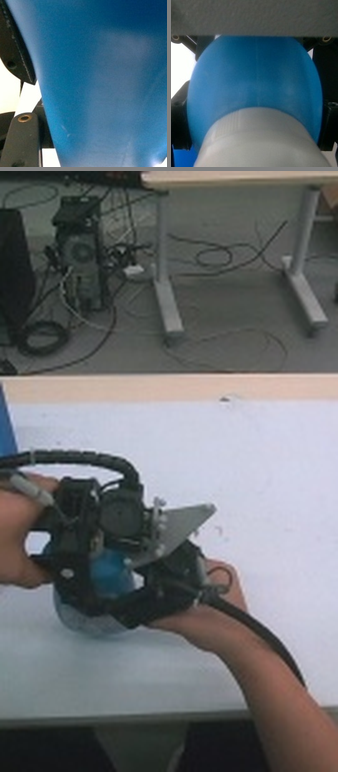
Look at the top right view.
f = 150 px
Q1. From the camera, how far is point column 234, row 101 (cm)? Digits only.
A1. 6.1

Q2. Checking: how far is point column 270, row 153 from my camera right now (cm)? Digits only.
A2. 4.2

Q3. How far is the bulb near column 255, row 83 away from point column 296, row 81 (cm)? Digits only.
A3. 1.8

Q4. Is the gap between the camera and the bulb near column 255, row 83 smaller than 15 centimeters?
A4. yes

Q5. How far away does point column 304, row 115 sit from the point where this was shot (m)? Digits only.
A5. 0.068

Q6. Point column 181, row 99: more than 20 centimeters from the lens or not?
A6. no

